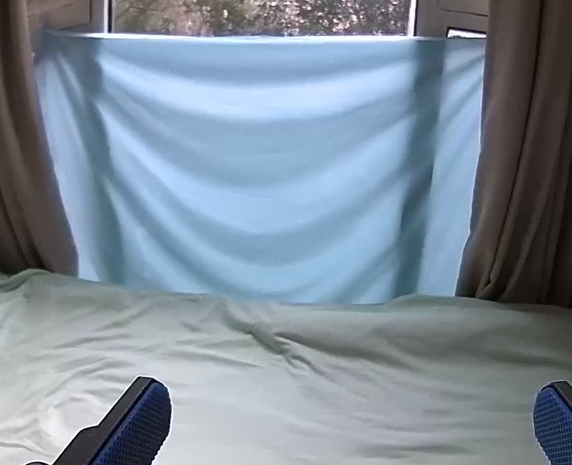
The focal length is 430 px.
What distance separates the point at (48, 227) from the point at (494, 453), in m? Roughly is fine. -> ~1.25 m
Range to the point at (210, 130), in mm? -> ~1118 mm
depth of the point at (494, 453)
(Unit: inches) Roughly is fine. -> ~23 in
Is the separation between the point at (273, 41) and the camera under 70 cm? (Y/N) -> N
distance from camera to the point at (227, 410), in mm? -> ~729 mm
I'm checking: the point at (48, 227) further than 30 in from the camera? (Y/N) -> Y
